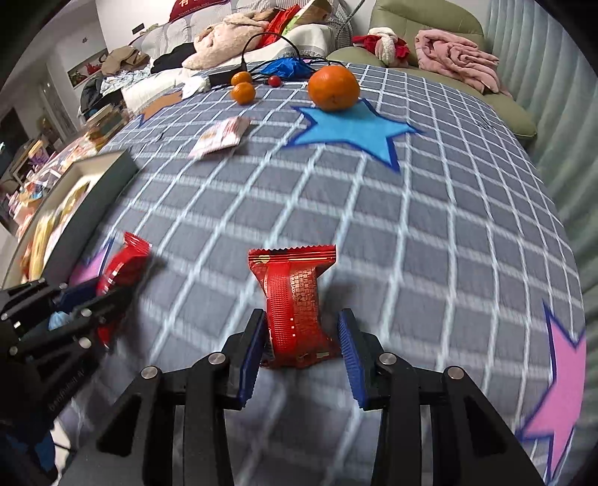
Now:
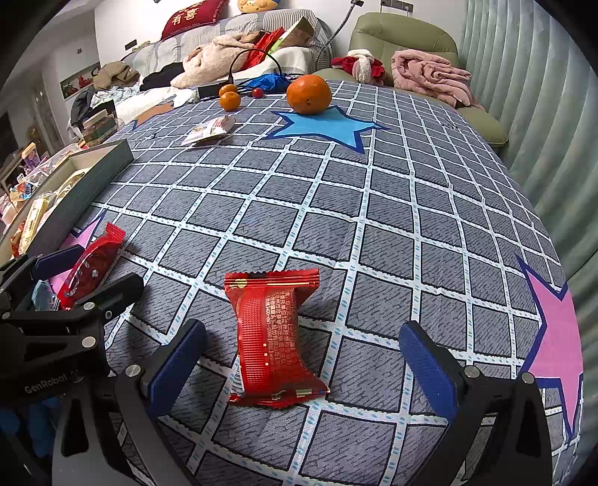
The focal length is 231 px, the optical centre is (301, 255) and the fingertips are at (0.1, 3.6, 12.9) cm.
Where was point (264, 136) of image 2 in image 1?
[284, 144]
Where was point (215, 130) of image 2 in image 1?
[227, 137]
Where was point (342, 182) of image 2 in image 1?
[377, 217]
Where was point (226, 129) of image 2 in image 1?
[239, 135]
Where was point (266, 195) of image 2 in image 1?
[289, 235]
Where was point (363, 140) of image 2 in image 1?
[397, 150]
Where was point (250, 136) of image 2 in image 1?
[268, 144]
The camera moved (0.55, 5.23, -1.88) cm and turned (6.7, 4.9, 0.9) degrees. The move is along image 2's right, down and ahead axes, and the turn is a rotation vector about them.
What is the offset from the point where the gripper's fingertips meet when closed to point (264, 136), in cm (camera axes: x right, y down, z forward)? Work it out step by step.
In image 1: (284, 144)
Lens distortion: too large to triangulate
Depth by eye ≈ 24.2 cm
Right of the camera ≈ -4.3 cm
Down from the camera ≈ -13.9 cm
From the fingertips = (right, down, depth) - fingertips = (-4.3, -13.9, 24.2) - (0.1, 3.6, 12.9) = (-4.4, -17.5, 11.3) cm
Between the fingers? no
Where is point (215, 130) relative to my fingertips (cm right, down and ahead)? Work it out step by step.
In image 1: (227, 137)
Lens distortion: too large to triangulate
Depth by eye ≈ 22.2 cm
Right of the camera ≈ -9.8 cm
Down from the camera ≈ -14.3 cm
From the fingertips = (right, down, depth) - fingertips = (-9.8, -14.3, 22.2) - (0.1, 3.6, 12.9) = (-9.9, -17.9, 9.3) cm
Between the fingers? no
